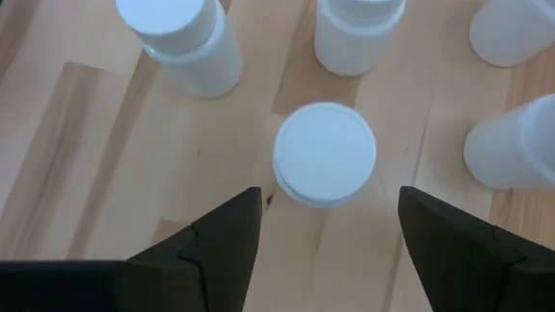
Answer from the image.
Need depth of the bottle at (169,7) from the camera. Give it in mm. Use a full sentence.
The camera sees the bottle at (169,7) at a depth of 118 mm.
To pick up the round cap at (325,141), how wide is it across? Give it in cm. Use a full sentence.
The round cap at (325,141) is roughly 3.5 cm across.
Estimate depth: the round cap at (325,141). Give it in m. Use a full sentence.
The estimated depth of the round cap at (325,141) from the camera is 0.108 m.
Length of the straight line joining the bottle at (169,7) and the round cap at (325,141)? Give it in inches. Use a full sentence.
Measured point to point, the bottle at (169,7) and the round cap at (325,141) are 3.1 in apart.
